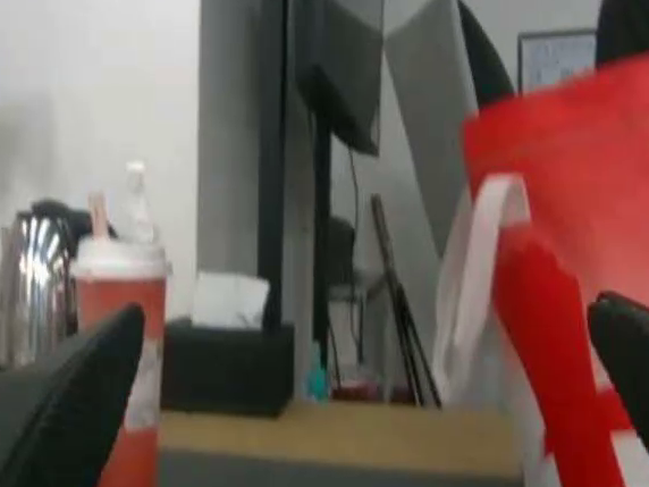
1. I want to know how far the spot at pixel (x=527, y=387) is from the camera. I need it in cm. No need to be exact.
The camera is 38 cm from the spot at pixel (x=527, y=387).
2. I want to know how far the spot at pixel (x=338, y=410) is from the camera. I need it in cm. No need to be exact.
The camera is 87 cm from the spot at pixel (x=338, y=410).
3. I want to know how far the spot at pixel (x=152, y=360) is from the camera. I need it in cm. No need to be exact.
The camera is 49 cm from the spot at pixel (x=152, y=360).
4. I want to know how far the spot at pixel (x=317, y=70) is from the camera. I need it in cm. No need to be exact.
The camera is 90 cm from the spot at pixel (x=317, y=70).
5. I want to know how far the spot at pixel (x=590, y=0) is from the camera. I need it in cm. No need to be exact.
The camera is 281 cm from the spot at pixel (x=590, y=0).
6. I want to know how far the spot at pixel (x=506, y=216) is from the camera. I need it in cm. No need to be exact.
The camera is 37 cm from the spot at pixel (x=506, y=216).
